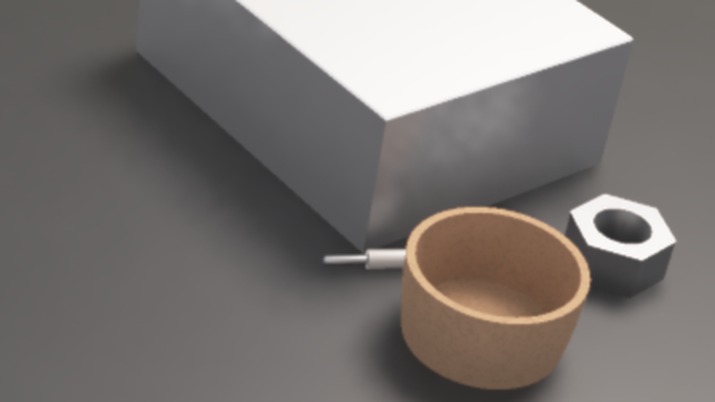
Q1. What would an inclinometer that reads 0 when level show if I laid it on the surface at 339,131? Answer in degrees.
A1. 90

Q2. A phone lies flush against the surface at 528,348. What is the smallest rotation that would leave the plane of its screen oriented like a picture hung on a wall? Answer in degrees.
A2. 4

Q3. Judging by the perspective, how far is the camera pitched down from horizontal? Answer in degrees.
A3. 36

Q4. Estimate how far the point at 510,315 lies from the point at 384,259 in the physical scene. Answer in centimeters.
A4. 5.6

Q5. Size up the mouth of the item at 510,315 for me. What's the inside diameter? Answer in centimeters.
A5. 6.4

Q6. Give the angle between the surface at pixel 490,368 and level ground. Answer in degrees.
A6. 83

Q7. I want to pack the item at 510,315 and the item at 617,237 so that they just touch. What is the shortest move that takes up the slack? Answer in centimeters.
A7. 2.3

